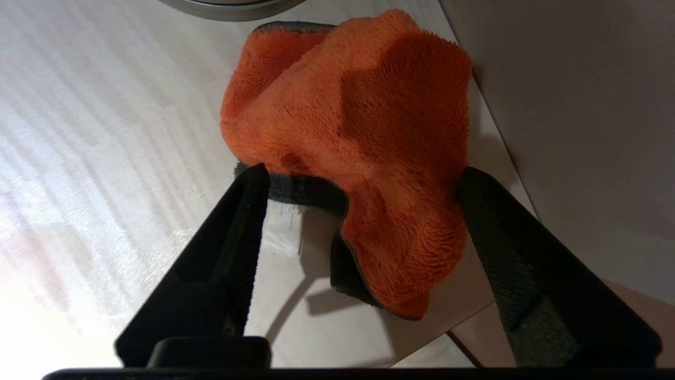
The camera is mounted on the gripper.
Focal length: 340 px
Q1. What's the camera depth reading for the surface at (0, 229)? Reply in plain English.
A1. The camera is 18.4 centimetres from the surface at (0, 229).

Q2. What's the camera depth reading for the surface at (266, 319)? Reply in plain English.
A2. The camera is 20.6 centimetres from the surface at (266, 319).

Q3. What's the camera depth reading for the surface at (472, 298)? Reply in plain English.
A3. The camera is 22.5 centimetres from the surface at (472, 298).

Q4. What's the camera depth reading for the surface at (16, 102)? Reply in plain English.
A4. The camera is 17.7 centimetres from the surface at (16, 102).

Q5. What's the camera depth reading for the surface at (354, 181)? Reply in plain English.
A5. The camera is 12.9 centimetres from the surface at (354, 181).

